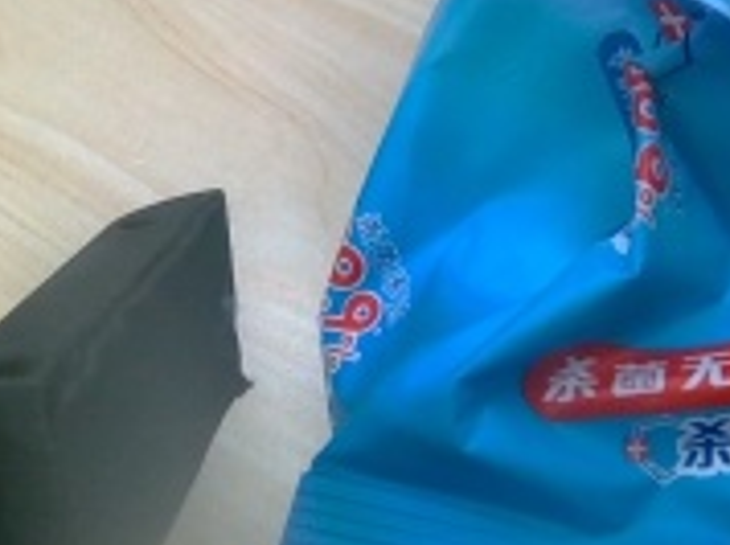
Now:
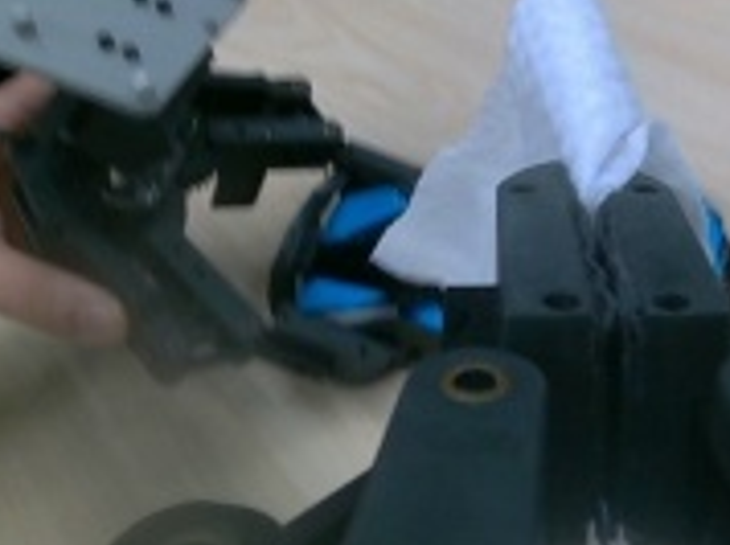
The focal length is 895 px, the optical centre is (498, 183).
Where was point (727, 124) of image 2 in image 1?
out of view
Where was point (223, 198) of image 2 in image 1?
out of view
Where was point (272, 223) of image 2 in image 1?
out of view
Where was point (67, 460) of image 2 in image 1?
out of view
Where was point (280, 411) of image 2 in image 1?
out of view
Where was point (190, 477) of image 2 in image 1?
out of view
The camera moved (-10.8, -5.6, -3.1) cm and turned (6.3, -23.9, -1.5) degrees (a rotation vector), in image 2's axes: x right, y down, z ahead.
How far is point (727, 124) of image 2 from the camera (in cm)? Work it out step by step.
Same point in image 1: out of view, so can't triangulate
Depth ≈ 32.9 cm
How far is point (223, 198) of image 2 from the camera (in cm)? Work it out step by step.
Same point in image 1: out of view, so can't triangulate
Depth ≈ 33.9 cm
